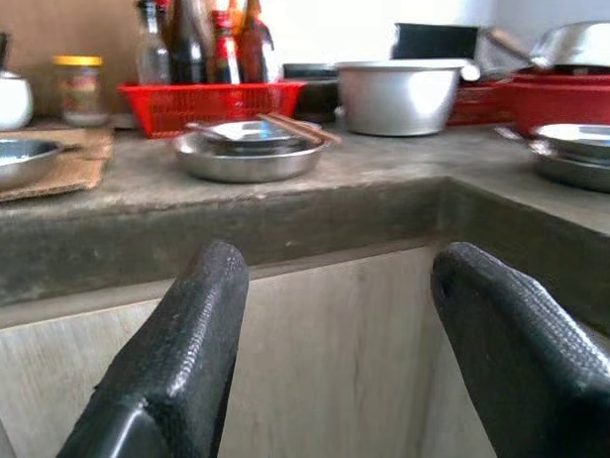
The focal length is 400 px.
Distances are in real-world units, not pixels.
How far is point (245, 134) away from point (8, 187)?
10.31 inches

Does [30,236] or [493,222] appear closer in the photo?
[30,236]

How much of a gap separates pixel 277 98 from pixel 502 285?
26.34 inches

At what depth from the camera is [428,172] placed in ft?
1.508

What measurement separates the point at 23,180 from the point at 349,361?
0.405 metres

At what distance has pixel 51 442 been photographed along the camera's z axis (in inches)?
16.05

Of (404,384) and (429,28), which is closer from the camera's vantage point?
(404,384)

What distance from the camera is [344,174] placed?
0.448 metres

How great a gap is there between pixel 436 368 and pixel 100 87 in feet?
2.403

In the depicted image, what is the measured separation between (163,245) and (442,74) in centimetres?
51.6

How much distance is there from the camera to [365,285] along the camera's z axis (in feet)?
1.550

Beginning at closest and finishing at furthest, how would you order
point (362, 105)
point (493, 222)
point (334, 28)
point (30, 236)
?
point (30, 236) → point (493, 222) → point (362, 105) → point (334, 28)

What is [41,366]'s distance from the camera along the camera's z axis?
1.218 feet

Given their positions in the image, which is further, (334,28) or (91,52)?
(334,28)

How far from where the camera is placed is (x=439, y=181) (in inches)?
17.68

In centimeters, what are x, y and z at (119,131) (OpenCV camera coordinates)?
(-33.5, -17.6, 72.1)

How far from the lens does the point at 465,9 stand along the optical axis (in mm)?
991

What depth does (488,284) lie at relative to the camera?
0.254 ft

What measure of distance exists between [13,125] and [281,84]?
1.503 ft

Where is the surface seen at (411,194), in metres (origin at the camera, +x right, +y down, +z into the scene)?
(0.118, -0.038, 0.444)

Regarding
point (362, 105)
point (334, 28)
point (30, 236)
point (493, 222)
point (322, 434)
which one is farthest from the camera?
point (334, 28)

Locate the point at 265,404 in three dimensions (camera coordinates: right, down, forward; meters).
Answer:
(-0.047, 0.213, 0.490)

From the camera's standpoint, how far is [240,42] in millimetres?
692
